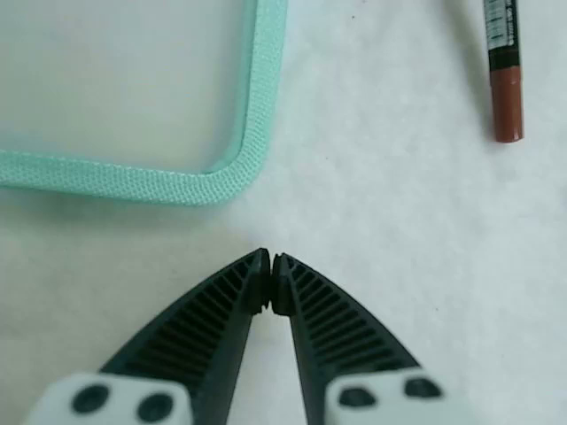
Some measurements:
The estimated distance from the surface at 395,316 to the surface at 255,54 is 12.5 cm.
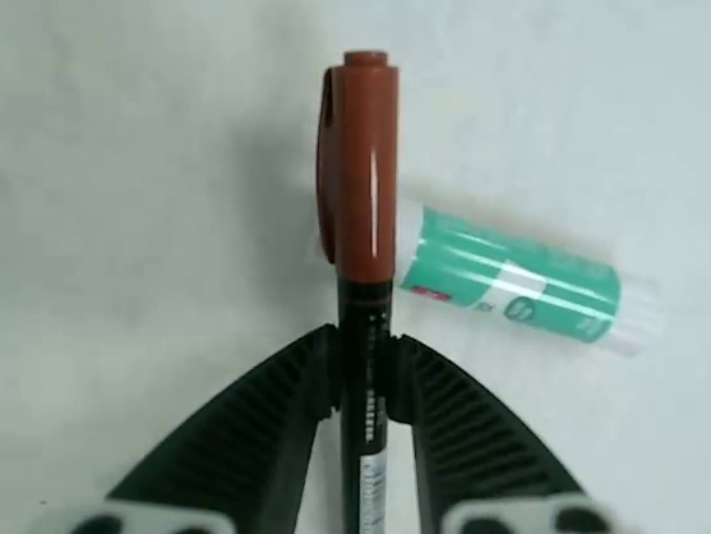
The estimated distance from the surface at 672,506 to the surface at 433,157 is 14.2 cm.
